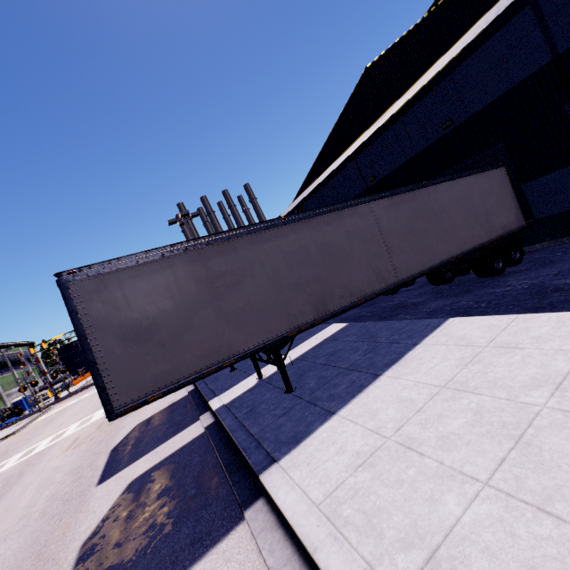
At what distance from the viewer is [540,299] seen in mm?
6988

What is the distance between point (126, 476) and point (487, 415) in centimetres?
799

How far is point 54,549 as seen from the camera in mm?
5391

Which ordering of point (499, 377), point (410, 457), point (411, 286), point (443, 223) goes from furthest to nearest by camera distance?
1. point (411, 286)
2. point (443, 223)
3. point (499, 377)
4. point (410, 457)

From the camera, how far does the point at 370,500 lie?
3.05m

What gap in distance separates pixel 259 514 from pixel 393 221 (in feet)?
25.8

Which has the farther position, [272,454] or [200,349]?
[200,349]

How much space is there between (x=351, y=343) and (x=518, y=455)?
530 centimetres

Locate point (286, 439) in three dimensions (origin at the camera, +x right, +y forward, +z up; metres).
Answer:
(0.02, 4.90, -2.66)

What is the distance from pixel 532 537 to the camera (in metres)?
2.14

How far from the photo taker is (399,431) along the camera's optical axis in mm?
3854

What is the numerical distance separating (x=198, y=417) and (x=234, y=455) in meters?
3.70

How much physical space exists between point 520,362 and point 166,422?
9.89 metres

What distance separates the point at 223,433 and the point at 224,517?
102 inches

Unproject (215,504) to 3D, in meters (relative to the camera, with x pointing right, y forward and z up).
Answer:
(-1.10, 4.54, -3.49)

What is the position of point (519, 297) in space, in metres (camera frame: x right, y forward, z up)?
(6.28, 7.63, -0.35)

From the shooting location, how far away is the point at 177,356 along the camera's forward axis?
5.73 meters

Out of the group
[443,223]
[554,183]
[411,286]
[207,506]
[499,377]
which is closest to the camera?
[499,377]

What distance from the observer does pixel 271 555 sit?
3189mm

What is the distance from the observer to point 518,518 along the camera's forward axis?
230 cm

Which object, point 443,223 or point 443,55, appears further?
point 443,55

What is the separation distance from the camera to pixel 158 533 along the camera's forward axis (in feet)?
14.7

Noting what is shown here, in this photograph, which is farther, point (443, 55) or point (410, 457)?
point (443, 55)
